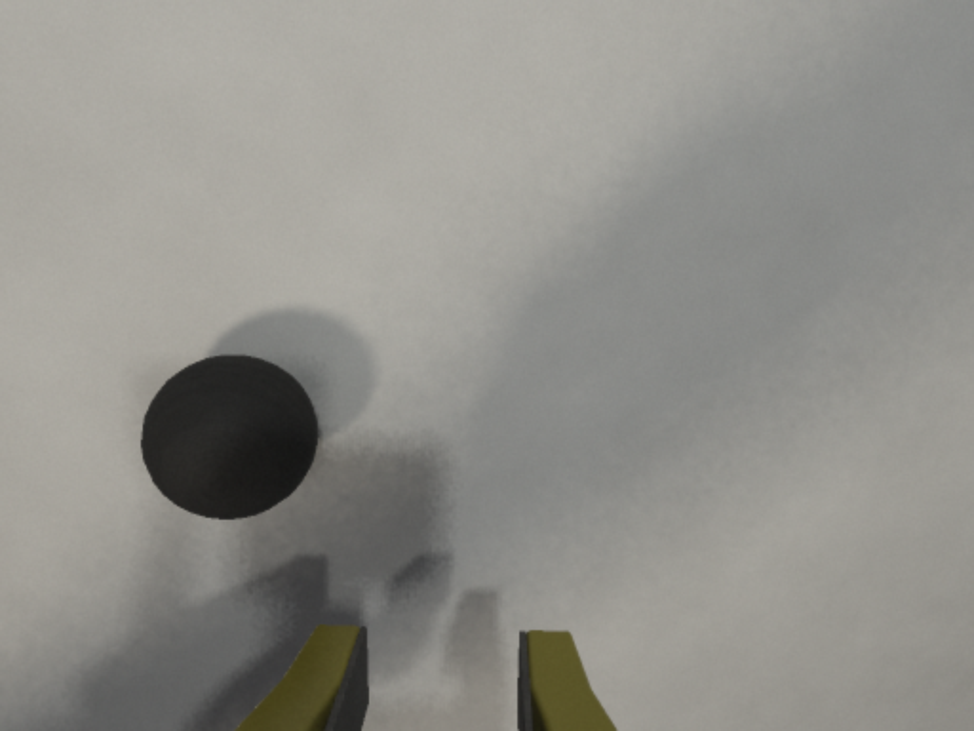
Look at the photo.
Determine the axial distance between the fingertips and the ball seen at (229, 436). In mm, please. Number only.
17
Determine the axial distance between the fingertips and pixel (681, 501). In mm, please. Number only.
97
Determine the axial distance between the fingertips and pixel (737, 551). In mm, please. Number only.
108
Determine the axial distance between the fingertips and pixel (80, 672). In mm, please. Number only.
66
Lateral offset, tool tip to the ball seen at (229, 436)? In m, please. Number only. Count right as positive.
-0.050
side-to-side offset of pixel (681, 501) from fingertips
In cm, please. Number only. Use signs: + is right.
+8.0
